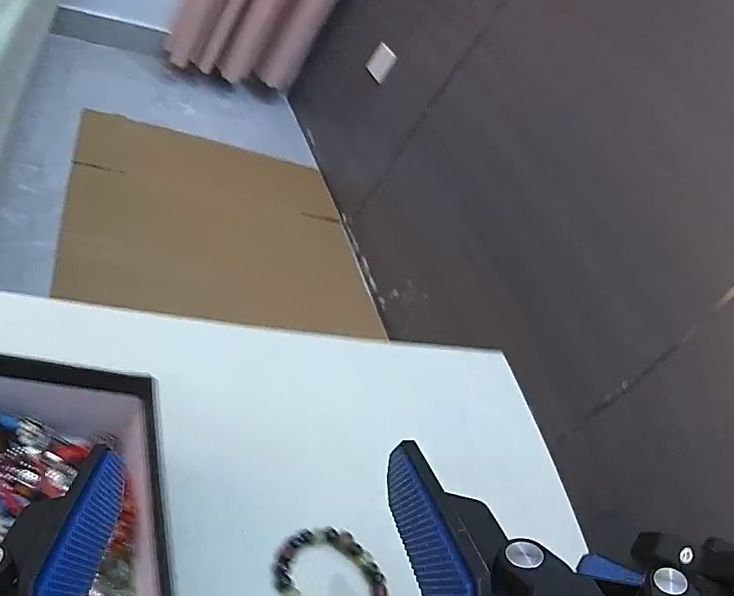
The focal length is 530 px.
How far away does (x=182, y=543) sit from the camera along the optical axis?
215 millimetres

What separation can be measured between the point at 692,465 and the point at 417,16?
1166mm

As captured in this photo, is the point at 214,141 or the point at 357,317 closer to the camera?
the point at 357,317

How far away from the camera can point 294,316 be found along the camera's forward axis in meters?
1.05

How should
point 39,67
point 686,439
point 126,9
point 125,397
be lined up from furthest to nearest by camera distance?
point 126,9 → point 39,67 → point 686,439 → point 125,397

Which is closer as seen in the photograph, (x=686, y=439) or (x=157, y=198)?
(x=686, y=439)

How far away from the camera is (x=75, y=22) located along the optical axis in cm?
131.7

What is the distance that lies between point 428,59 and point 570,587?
1281 mm

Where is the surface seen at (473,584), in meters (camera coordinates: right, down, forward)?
(0.019, 0.045, 0.075)

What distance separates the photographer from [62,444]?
18.4 cm

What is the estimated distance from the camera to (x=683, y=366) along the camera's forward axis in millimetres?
653

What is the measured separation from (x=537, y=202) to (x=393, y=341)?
44.0cm

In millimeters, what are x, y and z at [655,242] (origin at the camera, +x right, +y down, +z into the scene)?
(442, -85, 719)

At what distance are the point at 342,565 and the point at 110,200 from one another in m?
0.95

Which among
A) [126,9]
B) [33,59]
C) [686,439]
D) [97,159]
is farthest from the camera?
[126,9]

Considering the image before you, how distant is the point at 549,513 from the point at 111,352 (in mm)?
333

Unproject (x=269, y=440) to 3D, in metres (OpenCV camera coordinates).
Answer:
(-0.052, 0.079, 0.283)

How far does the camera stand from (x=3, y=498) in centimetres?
15.1

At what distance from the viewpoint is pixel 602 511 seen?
0.71 metres

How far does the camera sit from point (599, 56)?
32.24 inches

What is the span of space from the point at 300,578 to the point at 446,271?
0.87 m

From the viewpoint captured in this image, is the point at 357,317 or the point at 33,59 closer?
the point at 33,59

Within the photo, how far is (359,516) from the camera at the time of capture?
0.28 m
